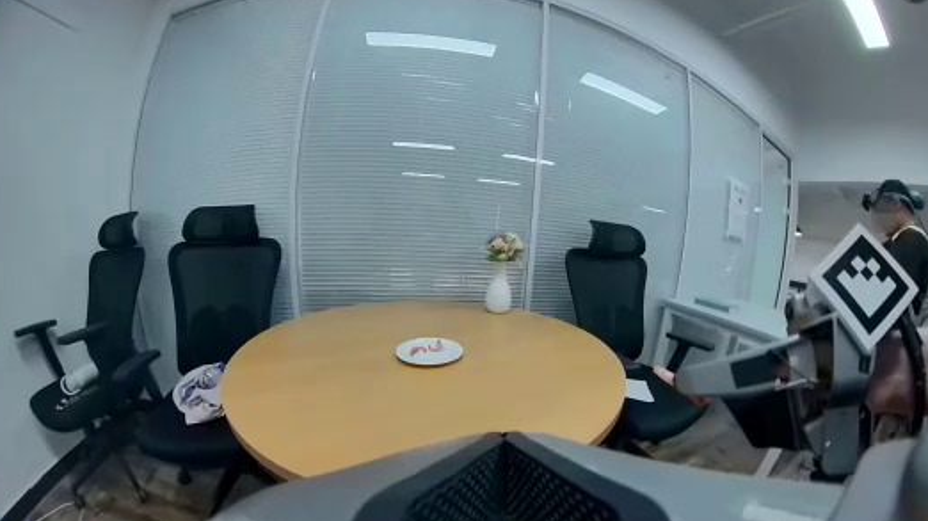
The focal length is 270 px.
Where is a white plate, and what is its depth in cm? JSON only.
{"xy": [418, 351], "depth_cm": 60.0}
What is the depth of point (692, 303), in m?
1.415
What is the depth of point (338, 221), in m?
1.051
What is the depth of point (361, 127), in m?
0.986
